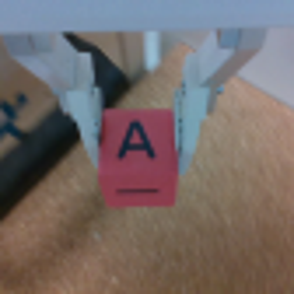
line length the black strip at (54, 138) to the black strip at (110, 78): 0.085 metres
